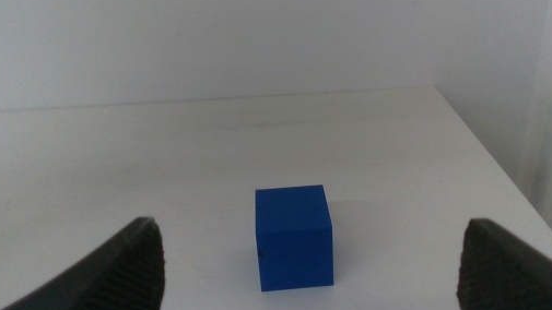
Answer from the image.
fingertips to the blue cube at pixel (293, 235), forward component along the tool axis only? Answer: 6.7 in in the pointing direction.
